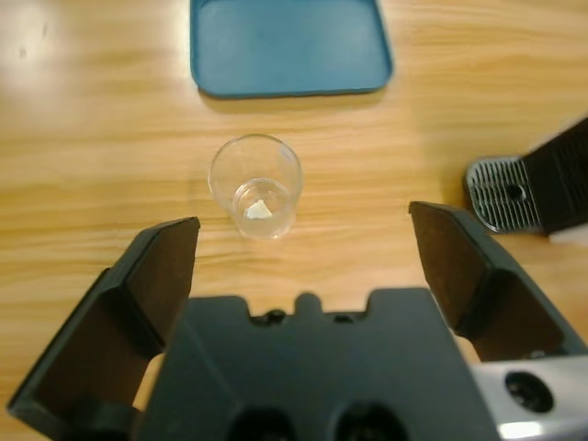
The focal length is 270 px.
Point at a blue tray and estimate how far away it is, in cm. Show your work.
Pixel: (254, 48)
Edges: (190, 49), (389, 49)
Apparent size = 389 - 190 = 199 px
Physical size ≈ 24.0 cm
Distance from the camera = focal length × physical size / apparent size = 270 × 24.0 / 199 = 32.6 cm
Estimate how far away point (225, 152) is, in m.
0.215
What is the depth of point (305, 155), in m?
0.306
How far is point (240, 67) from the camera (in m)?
0.322
